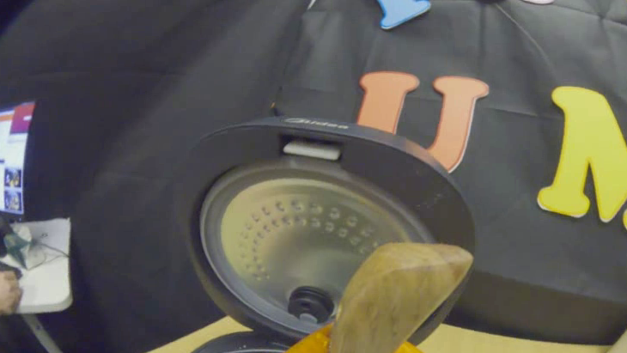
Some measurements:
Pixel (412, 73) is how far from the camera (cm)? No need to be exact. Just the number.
69
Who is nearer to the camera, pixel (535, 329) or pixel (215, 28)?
pixel (535, 329)
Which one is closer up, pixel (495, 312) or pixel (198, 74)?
pixel (495, 312)
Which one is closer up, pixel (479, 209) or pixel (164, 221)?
pixel (479, 209)
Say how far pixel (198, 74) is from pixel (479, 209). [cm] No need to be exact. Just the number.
81
